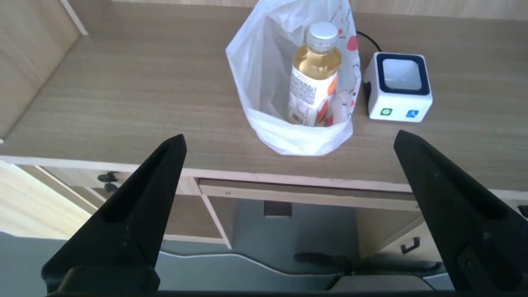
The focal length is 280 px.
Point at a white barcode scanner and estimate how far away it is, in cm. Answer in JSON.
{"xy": [398, 93], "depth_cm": 44.5}
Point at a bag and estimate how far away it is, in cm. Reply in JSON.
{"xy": [268, 40], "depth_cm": 53.4}
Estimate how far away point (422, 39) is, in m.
0.61
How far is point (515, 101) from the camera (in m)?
0.51
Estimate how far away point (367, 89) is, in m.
0.50
